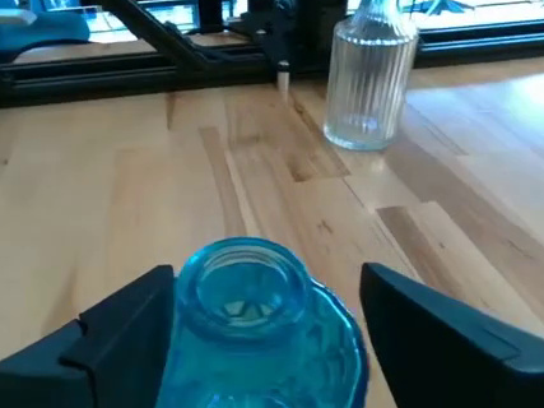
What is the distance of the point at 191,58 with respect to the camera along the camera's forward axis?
1.361 feet

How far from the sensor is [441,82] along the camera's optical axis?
1.494 feet

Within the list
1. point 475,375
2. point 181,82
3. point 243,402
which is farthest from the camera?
point 181,82

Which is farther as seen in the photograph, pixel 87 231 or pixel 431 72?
pixel 431 72

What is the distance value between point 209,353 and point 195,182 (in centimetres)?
20.9

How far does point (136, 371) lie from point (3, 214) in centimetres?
25.3

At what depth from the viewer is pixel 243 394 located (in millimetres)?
103

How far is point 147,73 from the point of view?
0.42 metres

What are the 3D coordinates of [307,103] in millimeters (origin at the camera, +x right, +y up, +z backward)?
(33, 96, -408)

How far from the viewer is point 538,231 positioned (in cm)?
27.2

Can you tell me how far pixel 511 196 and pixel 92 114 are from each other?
0.36m

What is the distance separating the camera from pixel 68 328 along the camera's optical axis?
0.07 metres

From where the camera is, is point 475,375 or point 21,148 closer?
point 475,375

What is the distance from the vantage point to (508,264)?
24.9 centimetres

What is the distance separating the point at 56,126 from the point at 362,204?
0.28 m

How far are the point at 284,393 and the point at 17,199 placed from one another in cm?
26.2

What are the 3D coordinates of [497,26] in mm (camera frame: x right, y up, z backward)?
(279, 221, -546)

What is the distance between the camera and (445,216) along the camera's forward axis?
0.921ft

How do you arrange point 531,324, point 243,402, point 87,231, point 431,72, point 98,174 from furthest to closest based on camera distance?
point 431,72, point 98,174, point 87,231, point 531,324, point 243,402

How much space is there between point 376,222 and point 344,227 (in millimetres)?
22

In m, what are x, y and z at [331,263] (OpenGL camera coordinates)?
(0.034, -0.034, -0.244)

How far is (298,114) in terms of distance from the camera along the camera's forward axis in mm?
390

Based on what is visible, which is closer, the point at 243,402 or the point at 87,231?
the point at 243,402
